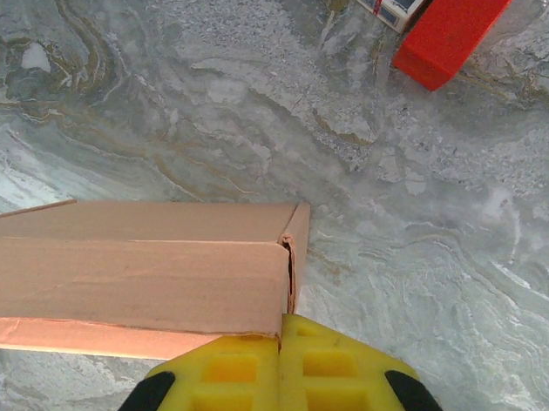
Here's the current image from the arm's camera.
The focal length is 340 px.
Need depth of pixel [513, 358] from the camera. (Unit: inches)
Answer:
7.8 in
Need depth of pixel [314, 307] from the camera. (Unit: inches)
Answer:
8.4 in
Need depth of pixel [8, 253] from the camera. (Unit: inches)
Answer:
4.4 in
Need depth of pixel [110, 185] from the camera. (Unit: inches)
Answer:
8.9 in
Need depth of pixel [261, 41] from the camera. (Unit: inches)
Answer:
8.0 in
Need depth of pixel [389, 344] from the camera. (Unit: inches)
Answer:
8.2 in
